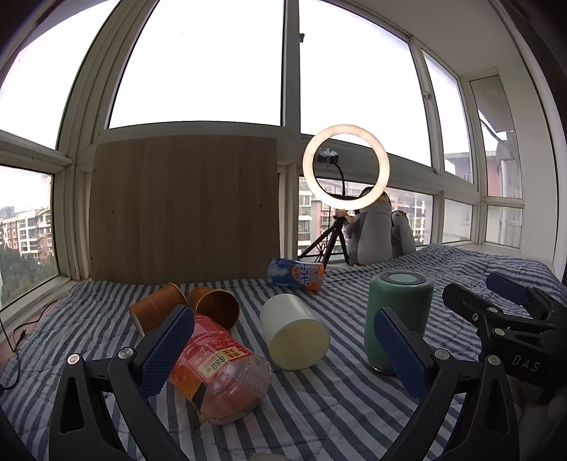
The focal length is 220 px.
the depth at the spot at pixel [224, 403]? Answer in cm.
About 13.8cm
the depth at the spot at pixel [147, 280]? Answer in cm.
About 48.5cm
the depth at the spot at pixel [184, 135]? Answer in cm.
About 50.6cm
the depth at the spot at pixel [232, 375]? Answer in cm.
About 14.4cm
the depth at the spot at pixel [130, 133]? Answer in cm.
About 46.9cm
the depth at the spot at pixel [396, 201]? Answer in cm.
About 91.0cm
